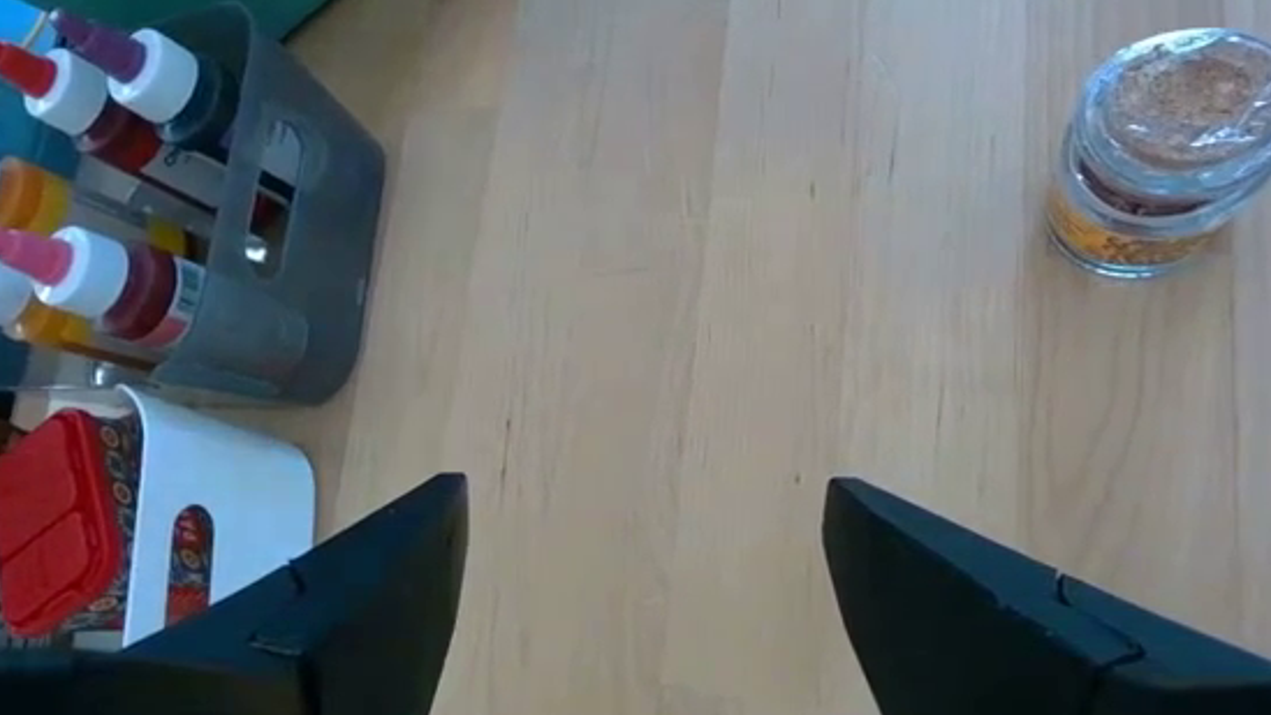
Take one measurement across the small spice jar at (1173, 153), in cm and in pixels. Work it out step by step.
Real span ≈ 4.1 cm
Opposite edges: (1084, 94), (1246, 202)
Span in pixels = sqrt((1246 - 1084)^2 + (202 - 94)^2) = 195 px
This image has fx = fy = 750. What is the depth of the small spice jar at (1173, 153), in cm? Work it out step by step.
Distance = focal length * real span / span in pixels = 750 * 4.1 / 195 = 15.8 cm
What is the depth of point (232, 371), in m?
0.26
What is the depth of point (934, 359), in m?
0.22
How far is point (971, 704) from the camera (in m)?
0.07
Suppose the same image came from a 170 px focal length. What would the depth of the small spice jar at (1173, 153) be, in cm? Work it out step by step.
Distance = focal length * real span / span in pixels = 170 * 4.1 / 195 = 3.6 cm
